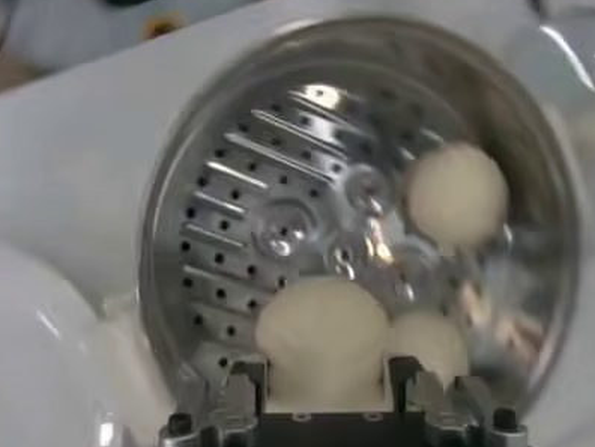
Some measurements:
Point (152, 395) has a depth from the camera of 286 mm.
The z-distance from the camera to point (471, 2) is 566 mm.
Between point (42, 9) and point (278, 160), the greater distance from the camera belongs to point (42, 9).
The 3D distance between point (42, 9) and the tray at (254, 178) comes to 785 mm.
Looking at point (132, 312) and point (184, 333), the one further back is point (184, 333).
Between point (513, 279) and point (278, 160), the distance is 199 mm.
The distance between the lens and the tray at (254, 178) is 354 mm.
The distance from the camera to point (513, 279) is 374 mm.
